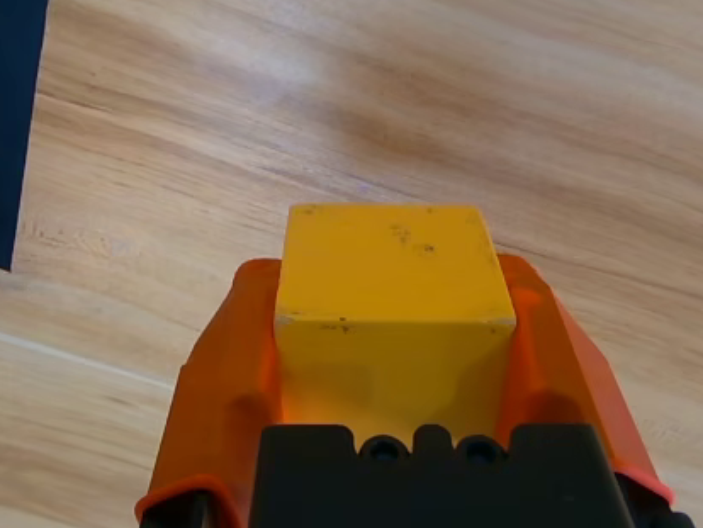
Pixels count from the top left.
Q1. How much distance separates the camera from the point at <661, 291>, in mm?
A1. 223 millimeters.

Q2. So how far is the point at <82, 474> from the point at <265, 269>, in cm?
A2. 18.9 centimeters.

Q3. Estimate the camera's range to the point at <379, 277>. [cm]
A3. 12.4 centimeters.

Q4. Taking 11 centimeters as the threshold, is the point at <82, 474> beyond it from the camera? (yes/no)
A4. Yes.

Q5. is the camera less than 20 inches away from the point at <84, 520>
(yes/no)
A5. Yes.

